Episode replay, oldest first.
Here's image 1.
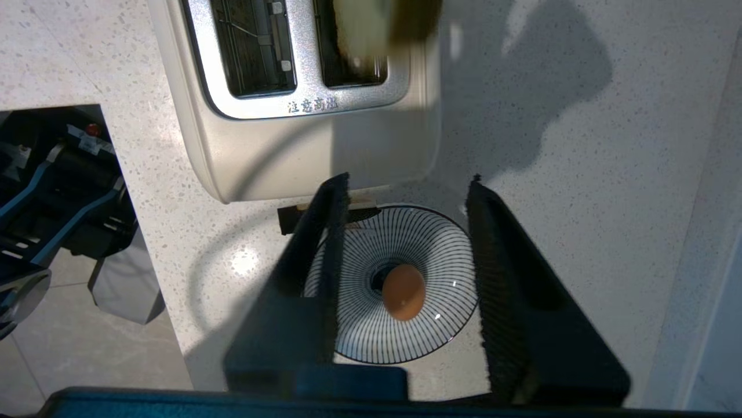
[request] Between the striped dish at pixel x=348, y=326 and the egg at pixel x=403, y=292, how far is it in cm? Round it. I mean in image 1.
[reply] 8 cm.
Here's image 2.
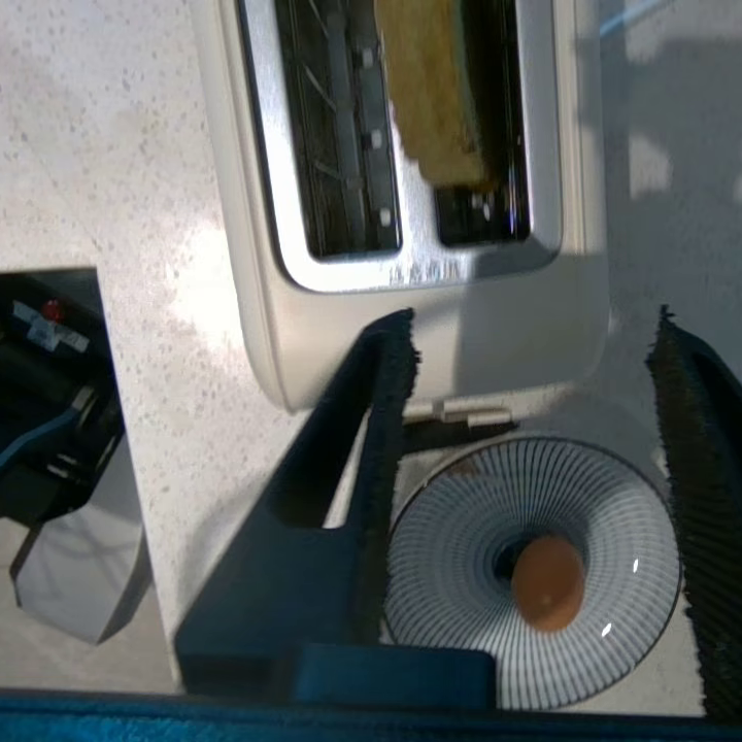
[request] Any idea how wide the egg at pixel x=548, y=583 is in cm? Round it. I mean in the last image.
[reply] 4 cm.
